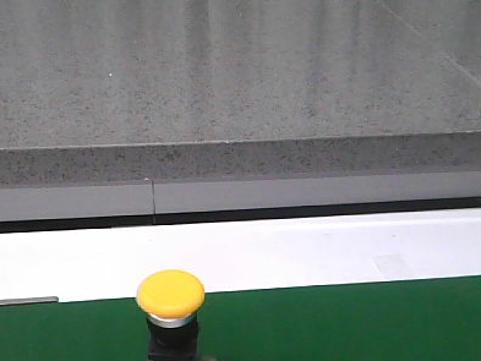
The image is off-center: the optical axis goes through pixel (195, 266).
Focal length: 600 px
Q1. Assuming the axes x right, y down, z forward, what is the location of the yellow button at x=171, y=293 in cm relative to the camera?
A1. (-1.4, 1.5, 34.8)

